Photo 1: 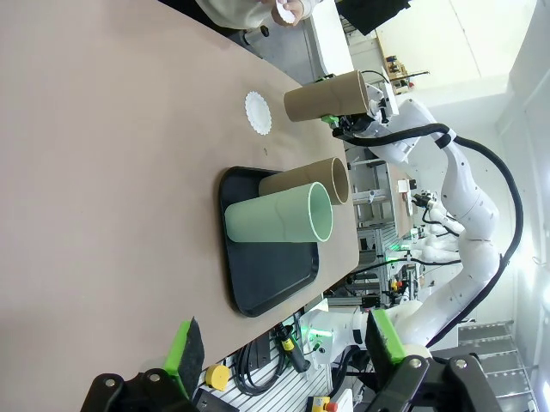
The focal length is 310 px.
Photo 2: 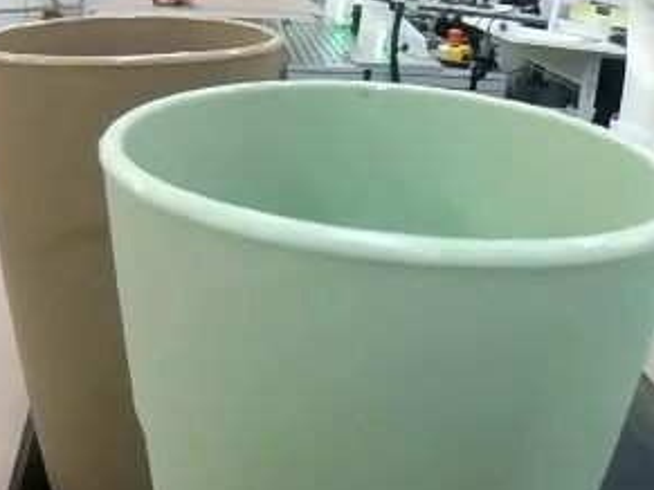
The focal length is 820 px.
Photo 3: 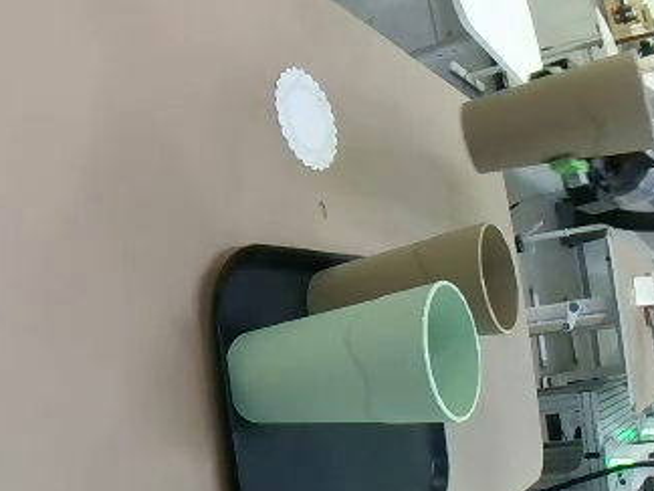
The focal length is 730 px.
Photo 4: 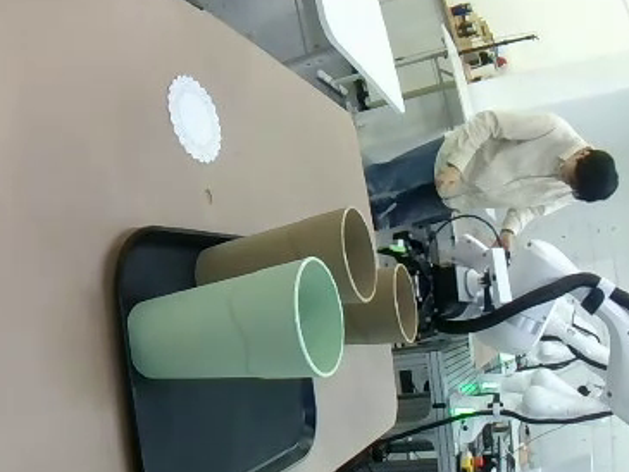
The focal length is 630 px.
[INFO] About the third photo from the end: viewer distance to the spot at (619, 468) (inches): 11.8
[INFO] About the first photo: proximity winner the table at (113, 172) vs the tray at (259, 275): table
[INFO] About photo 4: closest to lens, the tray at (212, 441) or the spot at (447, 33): tray at (212, 441)
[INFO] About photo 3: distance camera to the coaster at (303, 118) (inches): 25.9
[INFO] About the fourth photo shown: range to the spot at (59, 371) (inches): 16.0
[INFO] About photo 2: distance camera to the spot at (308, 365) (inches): 3.5
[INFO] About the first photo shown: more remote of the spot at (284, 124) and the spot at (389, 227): spot at (389, 227)
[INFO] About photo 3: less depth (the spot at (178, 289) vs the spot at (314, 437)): spot at (178, 289)
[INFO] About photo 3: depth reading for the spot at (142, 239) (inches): 18.0
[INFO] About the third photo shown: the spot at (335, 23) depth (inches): 29.8
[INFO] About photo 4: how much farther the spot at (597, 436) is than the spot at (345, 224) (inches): 170.4
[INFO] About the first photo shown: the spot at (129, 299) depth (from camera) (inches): 13.1
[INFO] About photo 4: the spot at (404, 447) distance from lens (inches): 106.3
